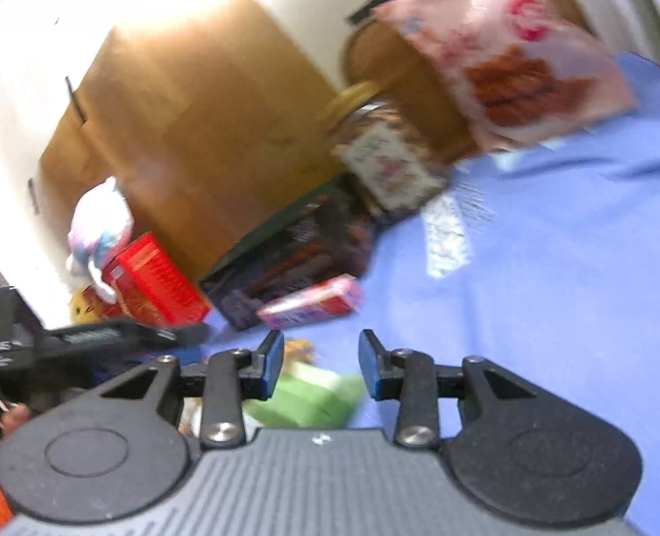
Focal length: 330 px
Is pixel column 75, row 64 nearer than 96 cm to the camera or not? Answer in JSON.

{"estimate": true}

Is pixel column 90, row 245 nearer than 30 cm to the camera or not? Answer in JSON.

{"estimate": false}

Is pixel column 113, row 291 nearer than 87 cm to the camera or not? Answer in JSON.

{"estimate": true}

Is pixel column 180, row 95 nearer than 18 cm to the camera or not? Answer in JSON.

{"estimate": false}

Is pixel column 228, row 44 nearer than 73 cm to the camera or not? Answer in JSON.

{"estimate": true}

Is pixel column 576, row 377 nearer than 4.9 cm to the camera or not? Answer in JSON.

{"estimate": false}

